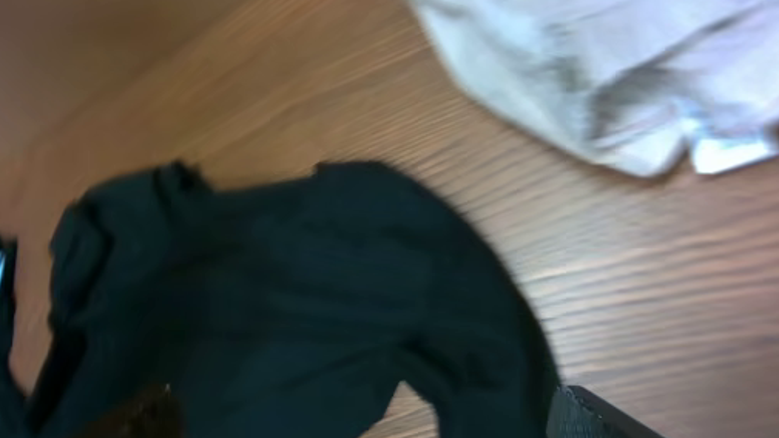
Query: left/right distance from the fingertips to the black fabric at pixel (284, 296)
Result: Left 7.4cm.
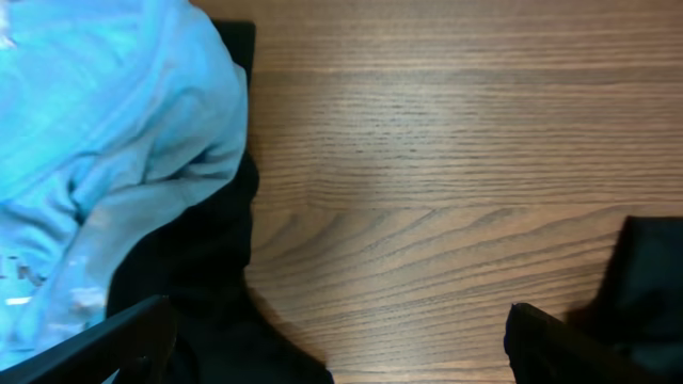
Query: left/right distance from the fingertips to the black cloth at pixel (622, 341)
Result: Right 18.8cm.
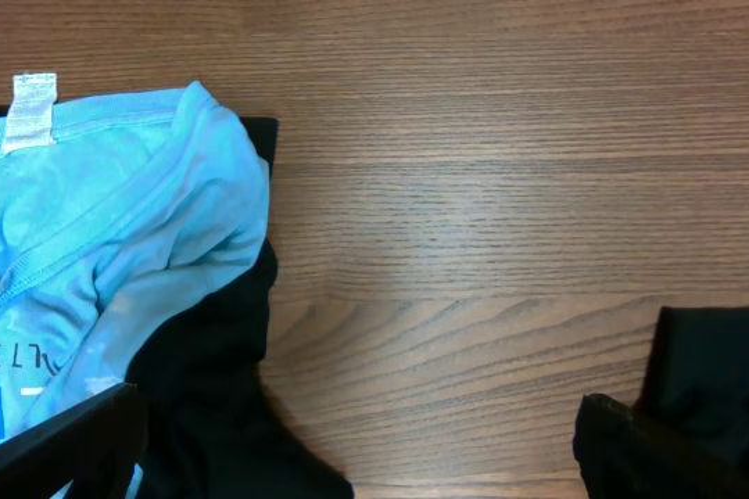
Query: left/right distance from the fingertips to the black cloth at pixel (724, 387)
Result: Right 23.4cm.
